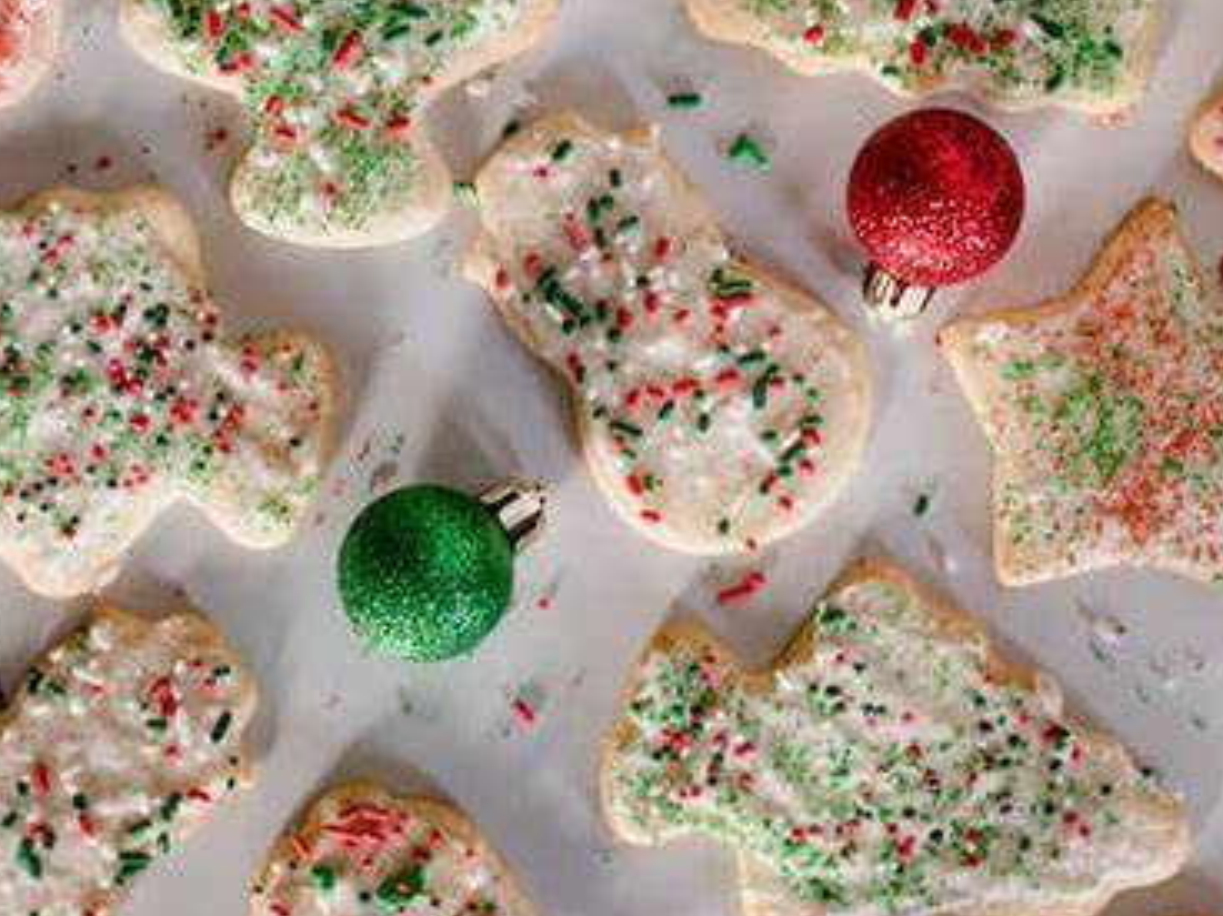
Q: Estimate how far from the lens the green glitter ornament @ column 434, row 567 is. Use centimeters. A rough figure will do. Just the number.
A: 53
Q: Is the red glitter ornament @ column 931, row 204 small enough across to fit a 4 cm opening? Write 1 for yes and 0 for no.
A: 1
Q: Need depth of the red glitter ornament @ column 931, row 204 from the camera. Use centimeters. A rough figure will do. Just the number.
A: 53
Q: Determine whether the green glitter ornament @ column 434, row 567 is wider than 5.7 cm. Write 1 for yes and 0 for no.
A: 0
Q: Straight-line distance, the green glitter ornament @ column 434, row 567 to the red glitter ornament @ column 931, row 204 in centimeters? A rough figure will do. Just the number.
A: 9
